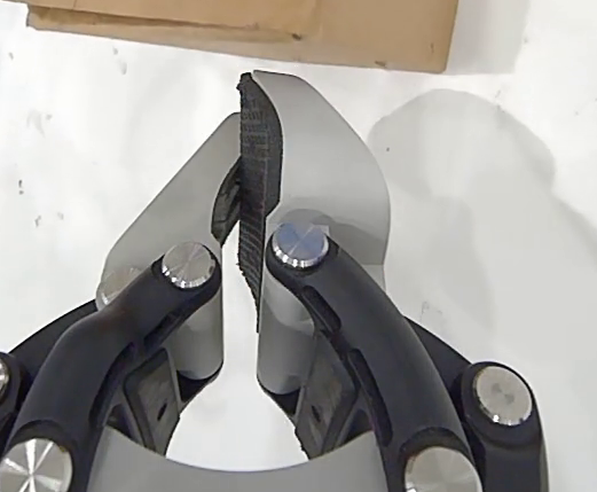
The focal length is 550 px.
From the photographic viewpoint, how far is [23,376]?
0.08 metres

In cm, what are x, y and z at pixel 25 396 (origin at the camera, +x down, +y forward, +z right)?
(2.0, 7.7, -3.7)

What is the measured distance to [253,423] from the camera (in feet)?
0.69

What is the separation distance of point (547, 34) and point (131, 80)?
0.15 metres

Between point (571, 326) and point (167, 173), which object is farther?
point (167, 173)

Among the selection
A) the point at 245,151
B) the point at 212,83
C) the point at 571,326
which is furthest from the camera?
the point at 212,83

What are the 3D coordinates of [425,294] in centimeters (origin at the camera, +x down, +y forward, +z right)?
(1.4, 16.8, 3.3)

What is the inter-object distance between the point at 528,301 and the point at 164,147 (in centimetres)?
13.6

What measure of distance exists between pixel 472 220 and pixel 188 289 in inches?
3.77

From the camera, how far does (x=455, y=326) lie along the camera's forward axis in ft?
0.54

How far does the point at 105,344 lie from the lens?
0.08 metres

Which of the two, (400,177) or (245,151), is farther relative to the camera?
(400,177)

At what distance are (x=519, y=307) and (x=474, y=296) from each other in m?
0.01

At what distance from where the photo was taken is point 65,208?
247 millimetres

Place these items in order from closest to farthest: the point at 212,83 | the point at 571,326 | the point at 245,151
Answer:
the point at 245,151, the point at 571,326, the point at 212,83

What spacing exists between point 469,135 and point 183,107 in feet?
0.35

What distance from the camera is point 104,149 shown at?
22.8 centimetres

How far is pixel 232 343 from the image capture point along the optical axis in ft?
0.68

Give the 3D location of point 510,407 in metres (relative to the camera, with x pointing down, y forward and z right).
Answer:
(0.021, 0.080, 0.027)

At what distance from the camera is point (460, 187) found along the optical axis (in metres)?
0.16

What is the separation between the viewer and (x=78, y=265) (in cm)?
24.7

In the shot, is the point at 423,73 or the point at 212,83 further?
the point at 212,83
